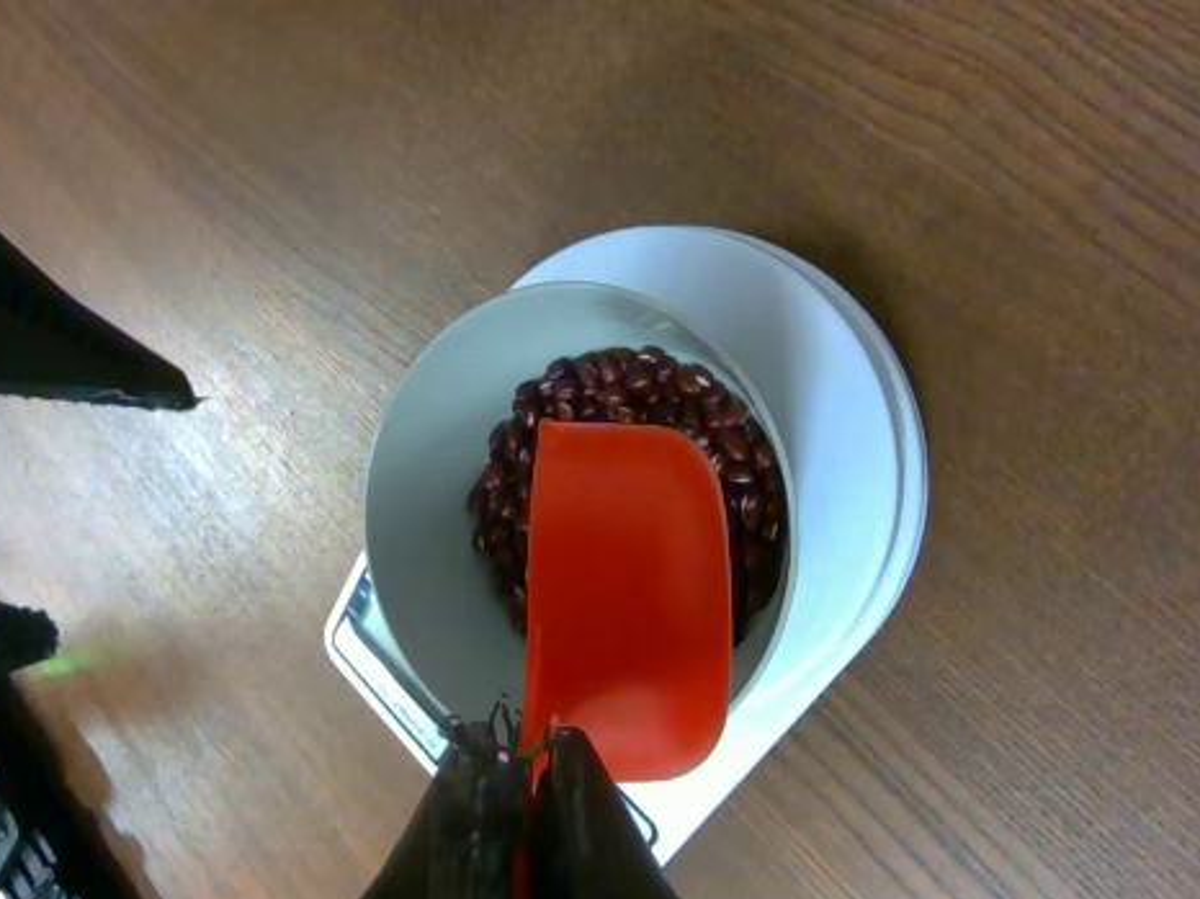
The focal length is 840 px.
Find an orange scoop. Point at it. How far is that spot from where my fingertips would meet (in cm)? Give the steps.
Where the fingertips would meet: pixel (534, 768), depth ≈ 9.5 cm
Orange scoop: pixel (627, 562), depth ≈ 11.7 cm
Forward = object depth − fingertip depth = 11.7 − 9.5 = 2.2 cm
Right of the fingertips ≈ 1.3 cm
Down from the fingertips ≈ -2.1 cm
Straight-line distance = √(forward² + right² + down²) = √(2.2² + 1.3² + (-2.1)²) = 3.3 cm
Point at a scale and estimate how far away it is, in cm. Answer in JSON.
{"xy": [763, 305], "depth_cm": 22.4}
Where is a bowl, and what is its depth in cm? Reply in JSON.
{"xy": [539, 323], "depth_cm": 22.6}
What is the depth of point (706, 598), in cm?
11.8
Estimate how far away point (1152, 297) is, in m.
0.214
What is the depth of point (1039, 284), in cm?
22.6
